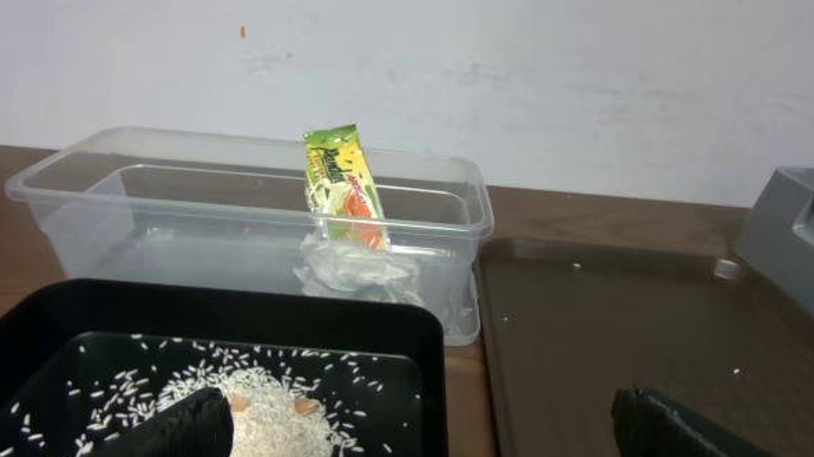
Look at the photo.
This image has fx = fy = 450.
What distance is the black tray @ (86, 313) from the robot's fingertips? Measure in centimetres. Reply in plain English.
The fingertips are 31.9 cm from the black tray @ (86, 313).
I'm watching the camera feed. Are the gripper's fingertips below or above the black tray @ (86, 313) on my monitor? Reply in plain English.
The gripper's fingertips appear below the black tray @ (86, 313) in the frame.
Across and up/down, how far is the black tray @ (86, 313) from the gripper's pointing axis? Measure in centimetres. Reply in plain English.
In the gripper frame, pointing the fingers straight at the black tray @ (86, 313) calls for a shift of 23.4 cm to the left and 10.6 cm down.
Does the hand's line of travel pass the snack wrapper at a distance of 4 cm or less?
Nope
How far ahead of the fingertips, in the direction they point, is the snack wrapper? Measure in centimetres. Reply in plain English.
Close to 27.3 cm.
